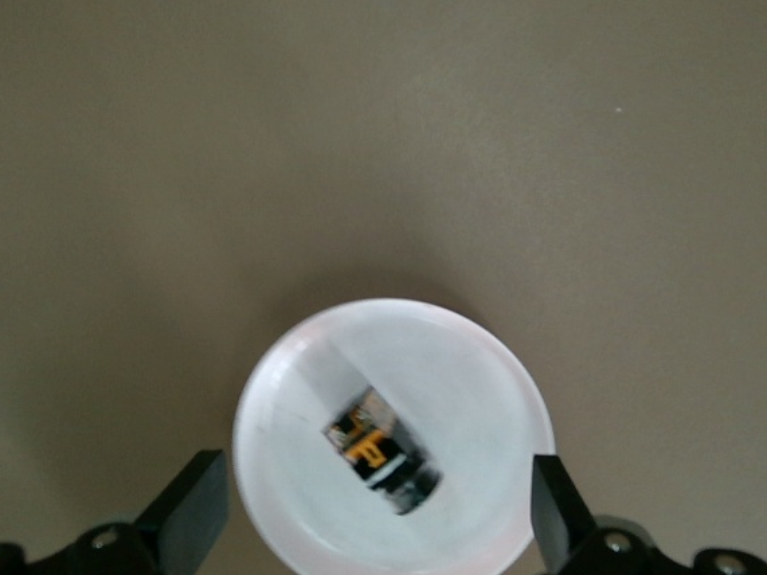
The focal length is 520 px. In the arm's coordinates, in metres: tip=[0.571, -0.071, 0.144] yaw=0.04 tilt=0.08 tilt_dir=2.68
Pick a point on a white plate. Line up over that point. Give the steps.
White plate: pixel (452, 382)
Where the gripper would land: (414, 360)
Gap right in the image ~ 0.022 m
Gap up in the image ~ -0.012 m
Image right, in the arm's axes = (cos(yaw), sin(yaw)) = (cos(0.04), sin(0.04)) = (0.999, 0.040)
Image up, in the arm's axes = (-sin(yaw), cos(yaw)) = (-0.040, 0.999)
Move = gap right * image right + gap up * image up = 0.022 * (0.999, 0.040) + (-0.012) * (-0.040, 0.999) = (0.022, -0.011) m
New position = tip + move = (0.571, -0.071) + (0.022, -0.011) = (0.593, -0.082) m
Distance to move = sqrt(0.022**2 + (-0.011)**2) = 0.025 m
Lined up before the move (within 0.02 m)? 0.025 >= 0.02, so no
